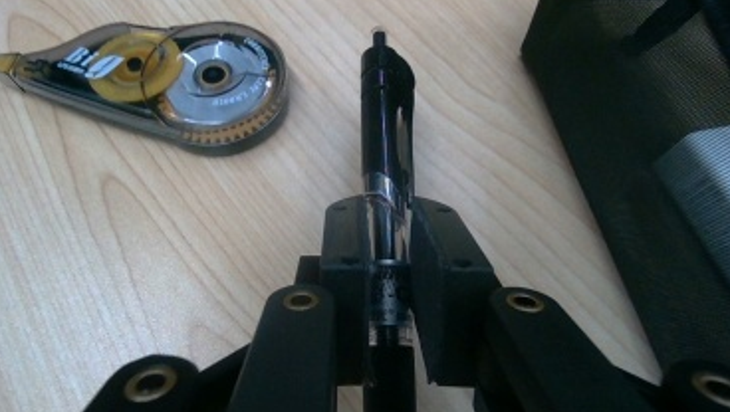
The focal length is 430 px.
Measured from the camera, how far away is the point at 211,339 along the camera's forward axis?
0.12 metres

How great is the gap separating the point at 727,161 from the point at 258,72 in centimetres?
14.6

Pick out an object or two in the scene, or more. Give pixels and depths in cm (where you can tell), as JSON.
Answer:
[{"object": "black pen", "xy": [385, 117], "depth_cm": 11.2}, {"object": "grey block", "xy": [719, 189]}, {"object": "correction tape dispenser", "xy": [157, 72], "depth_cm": 13.9}]

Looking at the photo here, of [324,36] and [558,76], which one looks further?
[324,36]

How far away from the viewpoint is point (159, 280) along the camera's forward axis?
0.402ft

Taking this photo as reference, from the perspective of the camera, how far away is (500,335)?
6.7 cm

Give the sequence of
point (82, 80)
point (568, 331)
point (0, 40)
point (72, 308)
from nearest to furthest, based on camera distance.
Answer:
point (568, 331), point (72, 308), point (82, 80), point (0, 40)

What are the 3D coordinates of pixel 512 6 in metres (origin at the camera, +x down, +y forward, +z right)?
(-0.086, 0.190, 0.063)

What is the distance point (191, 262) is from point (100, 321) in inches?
1.14

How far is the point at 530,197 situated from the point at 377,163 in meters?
0.07

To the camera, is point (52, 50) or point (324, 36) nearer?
point (52, 50)

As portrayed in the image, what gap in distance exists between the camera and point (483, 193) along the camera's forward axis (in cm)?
14.6

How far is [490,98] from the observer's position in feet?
0.54

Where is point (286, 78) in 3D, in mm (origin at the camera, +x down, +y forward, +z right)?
(-44, 148, -27)

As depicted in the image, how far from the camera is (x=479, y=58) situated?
174 millimetres

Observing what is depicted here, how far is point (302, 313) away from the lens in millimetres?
68

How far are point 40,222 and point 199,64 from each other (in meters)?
0.07

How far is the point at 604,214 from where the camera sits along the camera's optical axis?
5.53 inches
